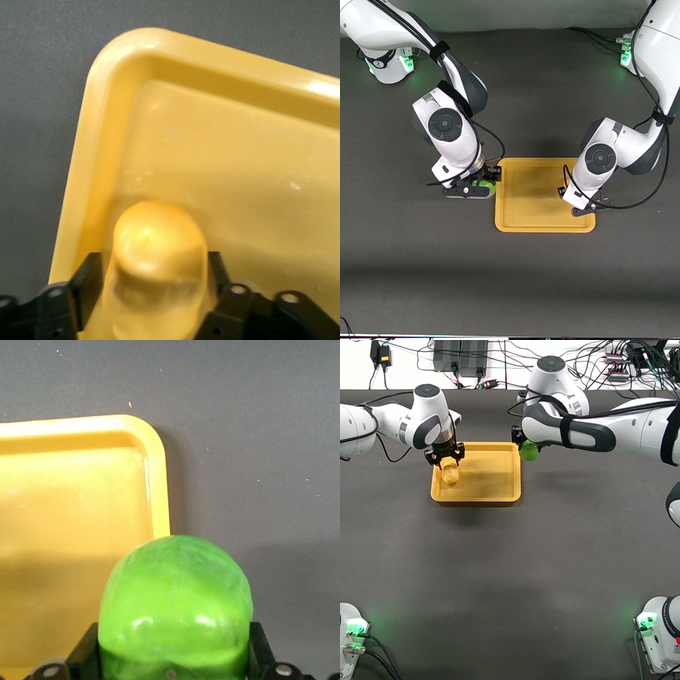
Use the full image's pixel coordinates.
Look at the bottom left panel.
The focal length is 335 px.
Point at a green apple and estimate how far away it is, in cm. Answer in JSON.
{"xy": [174, 639], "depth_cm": 13.1}
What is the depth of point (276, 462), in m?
0.298
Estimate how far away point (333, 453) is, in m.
0.293
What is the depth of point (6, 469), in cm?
32.1
